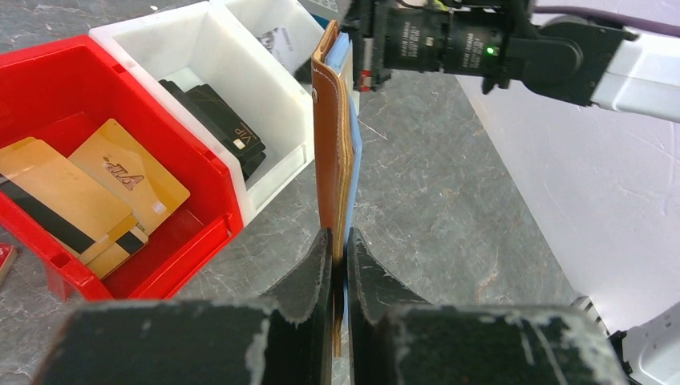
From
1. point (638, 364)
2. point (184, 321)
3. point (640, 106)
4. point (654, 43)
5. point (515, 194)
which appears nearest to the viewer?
point (184, 321)

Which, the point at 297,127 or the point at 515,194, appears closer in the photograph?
the point at 297,127

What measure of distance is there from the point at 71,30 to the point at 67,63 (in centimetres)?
12.3

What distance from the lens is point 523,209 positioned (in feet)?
2.31

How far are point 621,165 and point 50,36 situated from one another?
0.84 meters

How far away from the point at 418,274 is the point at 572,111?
1.631 feet

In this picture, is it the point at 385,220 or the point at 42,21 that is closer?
the point at 42,21

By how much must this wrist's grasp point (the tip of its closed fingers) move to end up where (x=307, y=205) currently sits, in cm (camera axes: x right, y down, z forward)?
(-4.1, -0.5, 24.3)

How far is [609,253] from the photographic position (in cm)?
65.9

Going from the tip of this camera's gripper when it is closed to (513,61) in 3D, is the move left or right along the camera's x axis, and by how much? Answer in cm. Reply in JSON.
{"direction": "right", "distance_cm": 14.2}

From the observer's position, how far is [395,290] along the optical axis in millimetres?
83

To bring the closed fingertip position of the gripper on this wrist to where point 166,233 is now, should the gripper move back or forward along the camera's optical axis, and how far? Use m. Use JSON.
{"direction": "forward", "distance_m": 0.139}

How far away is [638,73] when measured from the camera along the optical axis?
257 millimetres

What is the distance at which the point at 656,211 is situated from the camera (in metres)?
0.60

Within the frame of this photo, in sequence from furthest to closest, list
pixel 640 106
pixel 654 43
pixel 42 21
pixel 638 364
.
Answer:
pixel 638 364 > pixel 42 21 > pixel 640 106 > pixel 654 43

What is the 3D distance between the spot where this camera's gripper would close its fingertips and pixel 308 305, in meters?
0.08

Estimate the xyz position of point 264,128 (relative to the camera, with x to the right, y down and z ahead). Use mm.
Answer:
(-88, -70, 374)

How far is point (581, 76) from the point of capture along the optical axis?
10.77 inches

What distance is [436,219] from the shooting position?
521 millimetres

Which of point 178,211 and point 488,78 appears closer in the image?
point 178,211

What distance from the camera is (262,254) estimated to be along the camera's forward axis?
335mm

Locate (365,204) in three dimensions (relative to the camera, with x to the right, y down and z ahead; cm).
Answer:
(2.5, 1.4, 44.7)

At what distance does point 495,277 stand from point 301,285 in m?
0.53

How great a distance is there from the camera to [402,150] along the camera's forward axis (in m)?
0.55

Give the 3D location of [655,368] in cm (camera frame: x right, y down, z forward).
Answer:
(32.1, 18.1, 35.7)

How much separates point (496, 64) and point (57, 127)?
37.0 centimetres

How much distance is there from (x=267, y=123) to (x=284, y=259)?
0.14m
